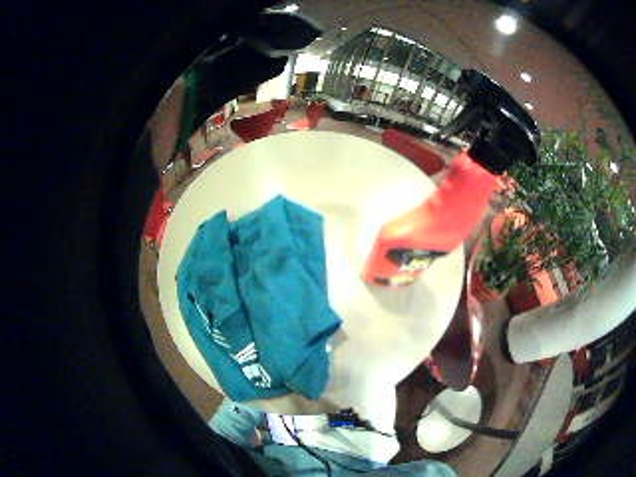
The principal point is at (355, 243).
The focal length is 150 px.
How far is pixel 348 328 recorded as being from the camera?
0.21 meters

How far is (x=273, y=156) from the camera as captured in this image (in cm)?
44.1

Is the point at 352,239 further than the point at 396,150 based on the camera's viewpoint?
No

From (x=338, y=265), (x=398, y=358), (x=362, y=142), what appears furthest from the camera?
(x=362, y=142)

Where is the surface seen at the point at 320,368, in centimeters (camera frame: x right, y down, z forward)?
(-4.6, 16.6, 15.8)

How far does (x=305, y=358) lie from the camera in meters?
0.16

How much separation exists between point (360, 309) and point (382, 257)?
103 millimetres

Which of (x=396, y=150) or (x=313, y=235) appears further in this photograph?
(x=396, y=150)

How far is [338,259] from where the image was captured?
0.28 metres

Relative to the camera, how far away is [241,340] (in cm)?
15.5

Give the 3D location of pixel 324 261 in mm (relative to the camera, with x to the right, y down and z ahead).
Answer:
(-53, 30, 257)

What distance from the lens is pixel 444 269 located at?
30.2 cm

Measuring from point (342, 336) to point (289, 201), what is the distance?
280mm

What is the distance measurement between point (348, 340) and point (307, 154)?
1.907 ft

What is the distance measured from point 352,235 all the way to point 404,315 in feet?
0.61

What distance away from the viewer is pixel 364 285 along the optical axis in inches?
10.22

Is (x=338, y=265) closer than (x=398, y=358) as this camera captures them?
No

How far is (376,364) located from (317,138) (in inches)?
31.73

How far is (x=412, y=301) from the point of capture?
254mm

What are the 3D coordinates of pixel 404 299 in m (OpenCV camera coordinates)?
(0.087, 0.100, 0.255)

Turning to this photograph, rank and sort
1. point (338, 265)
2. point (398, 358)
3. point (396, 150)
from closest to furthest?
1. point (398, 358)
2. point (338, 265)
3. point (396, 150)

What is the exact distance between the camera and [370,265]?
0.727 feet

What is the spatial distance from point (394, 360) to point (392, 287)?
0.12m
